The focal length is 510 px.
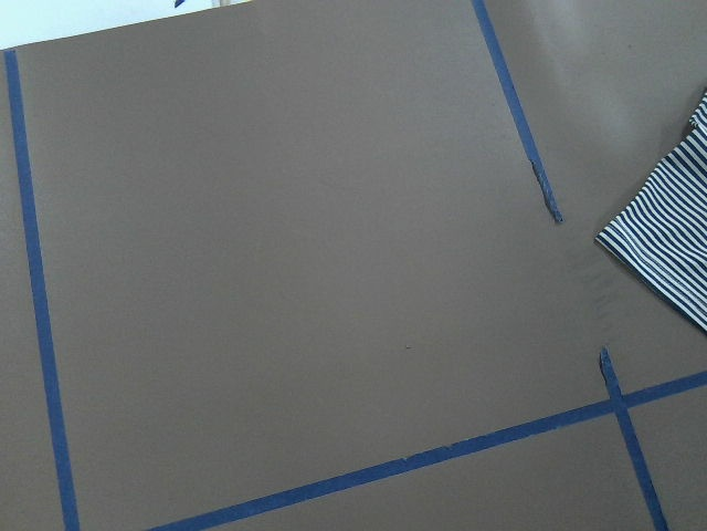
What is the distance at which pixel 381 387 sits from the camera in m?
0.383

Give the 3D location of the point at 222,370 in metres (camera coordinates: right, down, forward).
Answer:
(-0.098, 0.075, 0.382)

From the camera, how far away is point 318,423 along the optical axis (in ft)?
1.235

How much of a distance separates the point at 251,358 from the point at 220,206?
0.123 metres

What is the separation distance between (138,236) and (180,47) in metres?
0.168

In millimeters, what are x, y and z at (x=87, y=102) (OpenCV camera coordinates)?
(-219, -137, 423)

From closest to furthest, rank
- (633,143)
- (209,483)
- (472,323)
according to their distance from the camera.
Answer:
(209,483), (472,323), (633,143)

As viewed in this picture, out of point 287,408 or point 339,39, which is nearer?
point 287,408

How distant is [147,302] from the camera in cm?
39.0

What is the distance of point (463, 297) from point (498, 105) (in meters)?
0.169

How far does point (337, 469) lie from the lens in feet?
1.214

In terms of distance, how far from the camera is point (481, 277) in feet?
1.327

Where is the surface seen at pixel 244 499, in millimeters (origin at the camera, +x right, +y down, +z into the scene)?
(-77, 163, 363)

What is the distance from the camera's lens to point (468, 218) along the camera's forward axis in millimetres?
414

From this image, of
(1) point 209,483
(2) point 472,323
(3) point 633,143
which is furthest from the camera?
(3) point 633,143

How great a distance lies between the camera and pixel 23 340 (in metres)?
0.380

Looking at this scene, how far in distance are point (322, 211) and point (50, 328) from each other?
222 millimetres

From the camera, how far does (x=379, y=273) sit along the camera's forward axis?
0.402 meters

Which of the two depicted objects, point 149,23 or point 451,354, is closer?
point 451,354

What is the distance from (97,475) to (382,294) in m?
0.242

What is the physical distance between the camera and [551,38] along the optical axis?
45.3cm

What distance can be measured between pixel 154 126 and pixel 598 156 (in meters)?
0.369

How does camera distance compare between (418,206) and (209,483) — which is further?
(418,206)
